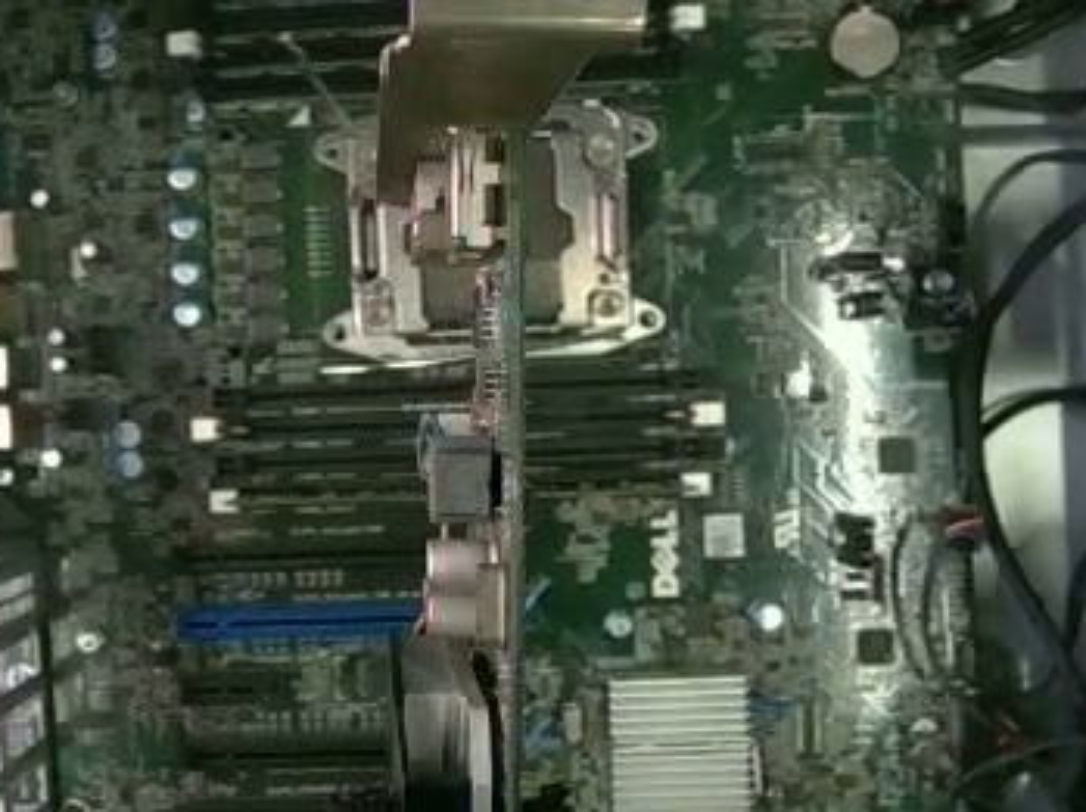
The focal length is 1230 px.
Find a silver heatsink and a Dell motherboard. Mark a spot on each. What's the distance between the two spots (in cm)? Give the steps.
Silver heatsink: pixel (679, 742), depth ≈ 37.0 cm
Dell motherboard: pixel (779, 415), depth ≈ 36.9 cm
Gap across the image ≈ 10.3 cm
Depth gap = 37.0 - 36.9 = 0.1 cm
Distance = sqrt(gap across the image^2 + depth gap^2) = sqrt(10.3^2 + 0.1^2) = 10.3 cm
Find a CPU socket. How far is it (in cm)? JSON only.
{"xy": [368, 228], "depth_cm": 37.0}
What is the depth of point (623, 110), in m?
0.365
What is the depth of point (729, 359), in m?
0.369
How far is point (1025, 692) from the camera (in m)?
0.369
